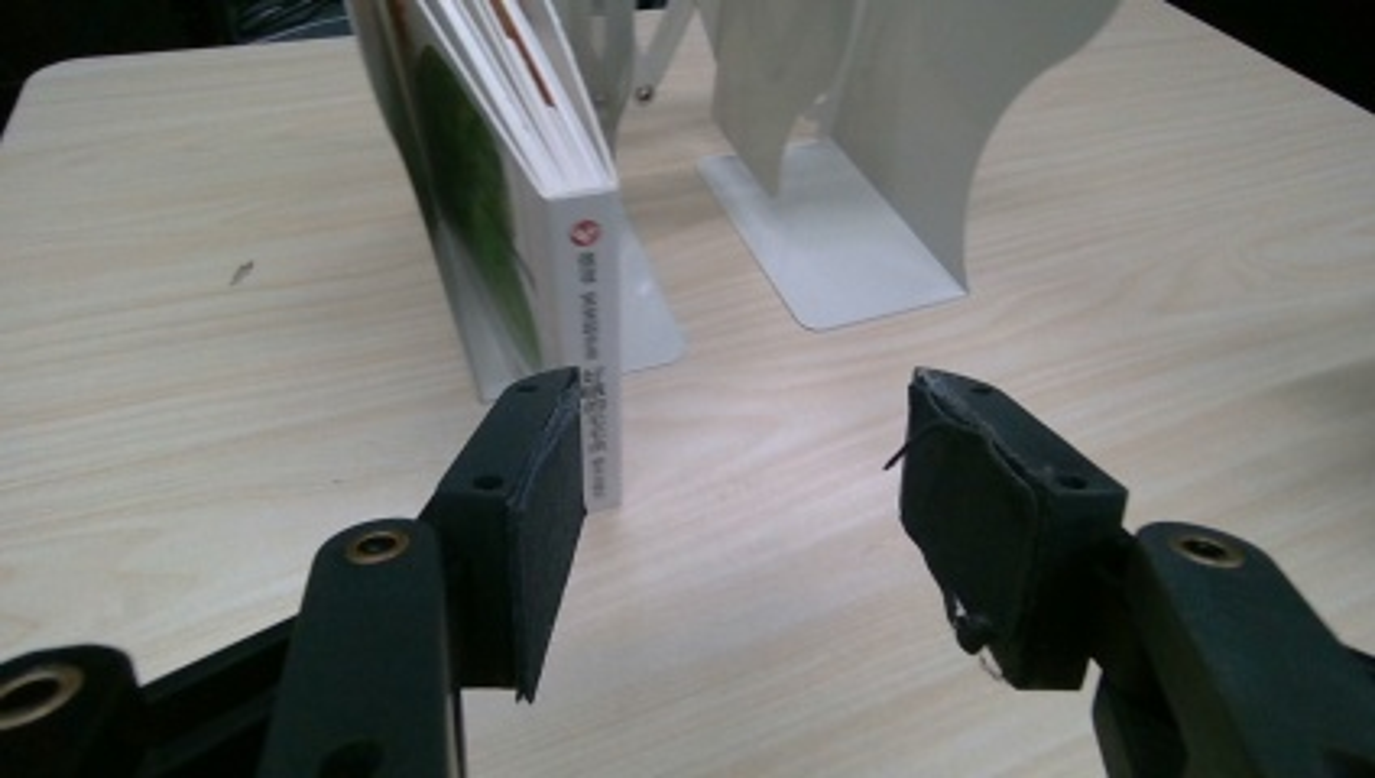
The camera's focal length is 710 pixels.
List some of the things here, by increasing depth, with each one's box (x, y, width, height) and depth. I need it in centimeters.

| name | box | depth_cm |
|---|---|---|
| white book | [347, 0, 282, 512] | 15.4 |
| white metal bookend | [555, 0, 129, 373] | 31.6 |
| white metal bookend | [697, 0, 422, 331] | 37.6 |

